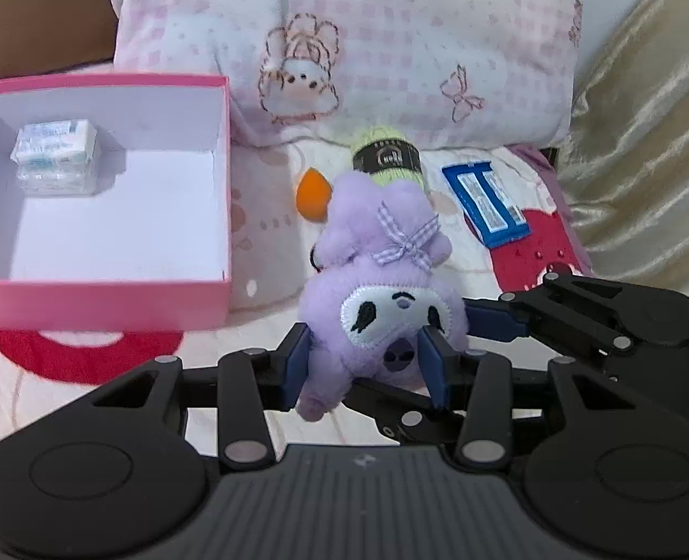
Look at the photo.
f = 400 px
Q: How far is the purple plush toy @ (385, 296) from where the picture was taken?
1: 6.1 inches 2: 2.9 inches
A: 1
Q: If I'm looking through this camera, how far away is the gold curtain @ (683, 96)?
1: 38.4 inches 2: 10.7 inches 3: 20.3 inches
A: 3
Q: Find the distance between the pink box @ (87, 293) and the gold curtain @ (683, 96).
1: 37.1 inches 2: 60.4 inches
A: 1
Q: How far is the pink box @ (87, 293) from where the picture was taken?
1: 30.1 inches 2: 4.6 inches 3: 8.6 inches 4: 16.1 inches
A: 3
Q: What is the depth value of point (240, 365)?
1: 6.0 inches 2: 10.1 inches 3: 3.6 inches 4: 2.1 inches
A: 3
